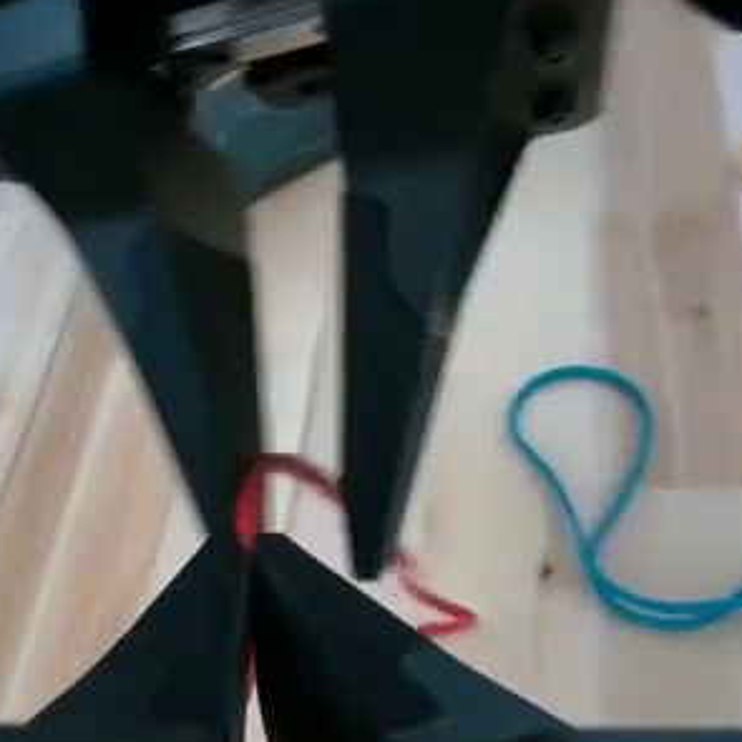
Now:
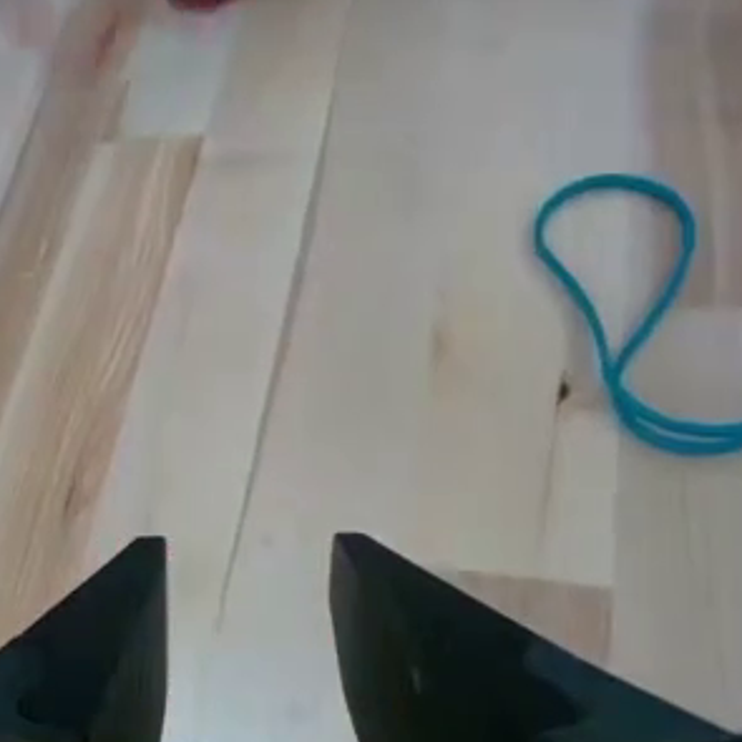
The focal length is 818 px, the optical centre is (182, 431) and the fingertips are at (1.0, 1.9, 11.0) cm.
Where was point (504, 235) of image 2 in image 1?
[483, 424]
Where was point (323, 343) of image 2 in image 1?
[325, 528]
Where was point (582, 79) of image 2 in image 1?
[543, 278]
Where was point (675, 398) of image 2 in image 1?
[647, 577]
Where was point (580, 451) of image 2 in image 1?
[564, 629]
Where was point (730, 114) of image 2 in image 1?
[677, 308]
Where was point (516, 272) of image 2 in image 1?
[496, 459]
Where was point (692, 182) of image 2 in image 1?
[647, 371]
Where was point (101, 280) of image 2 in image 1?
[125, 473]
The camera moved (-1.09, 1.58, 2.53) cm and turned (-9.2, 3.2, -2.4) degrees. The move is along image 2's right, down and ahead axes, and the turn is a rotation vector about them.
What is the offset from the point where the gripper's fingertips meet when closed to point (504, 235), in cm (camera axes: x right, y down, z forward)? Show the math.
Match in image 1: (483, 424)
Lens distortion: small
Corrected for the turn = (483, 424) rotated by (9.2, -3.2, 2.4) degrees = (438, 304)
Shift in y = 304 - 235 = 69 px
Pixels from centre = 304 - 431 = -127 px
Depth = (focal length * move down - pixels from centre * move ahead) / shift = (818 * 1.58 - (-127) * 2.53) / 69 = (1292.44 - (-321.31)) / 69 = 1613.75 / 69 = 23.4 cm
Right of the camera = (x - centre x) * depth / focal length = (504 - 182) * 23.4 / 818 = 9.2 cm
Down from the camera = (y - centre y) * depth / focal length = (235 - 431) * 23.4 / 818 = -5.6 cm
From the fingertips = (right, down, depth) - fingertips = (9.2, -5.6, 23.4) - (1.0, 1.9, 11.0) = (8.2, -7.5, 12.4) cm
Between the fingers? no
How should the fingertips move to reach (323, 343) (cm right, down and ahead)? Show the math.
Match in image 1: (325, 528)
Lens distortion: small
Corrected for the turn = (325, 528) rotated by (9.2, -3.2, 2.4) degrees = (276, 401)
Shift in y = 401 - 343 = 58 px
Pixels from centre = 401 - 431 = -30 px
Depth = (focal length * move down - pixels from centre * move ahead) / shift = (818 * 1.58 - (-30) * 2.53) / 58 = (1292.44 - (-75.9)) / 58 = 1368.34 / 58 = 23.6 cm
Right of the camera = (x - centre x) * depth / focal length = (323 - 182) * 23.6 / 818 = 4.1 cm
Down from the camera = (y - centre y) * depth / focal length = (343 - 431) * 23.6 / 818 = -2.5 cm
From the fingertips = (right, down, depth) - fingertips = (4.1, -2.5, 23.6) - (1.0, 1.9, 11.0) = (3.1, -4.4, 12.6) cm
Between the fingers? no
